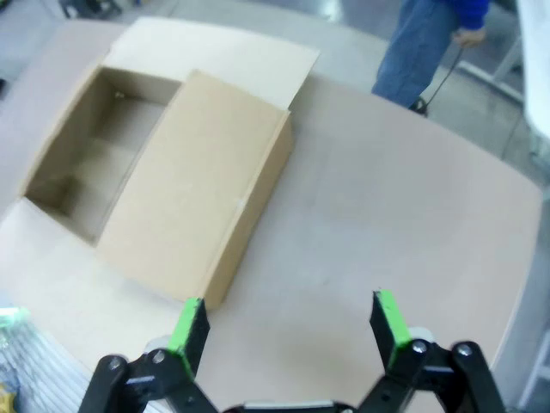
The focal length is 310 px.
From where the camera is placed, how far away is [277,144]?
0.351 m

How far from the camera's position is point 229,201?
31.7 centimetres

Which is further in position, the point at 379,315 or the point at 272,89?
the point at 272,89

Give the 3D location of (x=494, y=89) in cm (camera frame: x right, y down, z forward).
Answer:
(130.3, -73.2, 142.7)

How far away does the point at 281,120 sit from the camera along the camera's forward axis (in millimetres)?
340

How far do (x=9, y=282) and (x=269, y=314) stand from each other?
14.33 inches

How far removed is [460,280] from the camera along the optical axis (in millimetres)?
380

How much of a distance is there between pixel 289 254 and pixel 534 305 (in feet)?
4.771

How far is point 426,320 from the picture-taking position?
1.221 feet

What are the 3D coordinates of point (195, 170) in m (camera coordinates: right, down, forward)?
(-0.082, -0.044, 0.312)

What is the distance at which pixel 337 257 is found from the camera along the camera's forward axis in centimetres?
40.5

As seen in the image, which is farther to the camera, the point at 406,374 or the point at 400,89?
the point at 400,89

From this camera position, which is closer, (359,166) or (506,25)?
(359,166)

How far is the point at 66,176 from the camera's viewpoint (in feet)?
1.521

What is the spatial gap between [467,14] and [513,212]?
1.590 feet

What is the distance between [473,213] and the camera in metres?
0.402

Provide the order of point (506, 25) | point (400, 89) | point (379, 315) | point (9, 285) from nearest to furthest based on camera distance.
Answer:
point (379, 315)
point (9, 285)
point (400, 89)
point (506, 25)

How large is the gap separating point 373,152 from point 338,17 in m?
1.622

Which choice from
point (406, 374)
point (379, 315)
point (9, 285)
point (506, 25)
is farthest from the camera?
point (506, 25)

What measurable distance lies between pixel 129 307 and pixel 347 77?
1.535 meters

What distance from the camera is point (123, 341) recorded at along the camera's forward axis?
0.286 metres

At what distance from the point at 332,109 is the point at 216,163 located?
23.3cm

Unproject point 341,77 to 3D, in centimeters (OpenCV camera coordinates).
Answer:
(34.3, -70.0, 148.9)
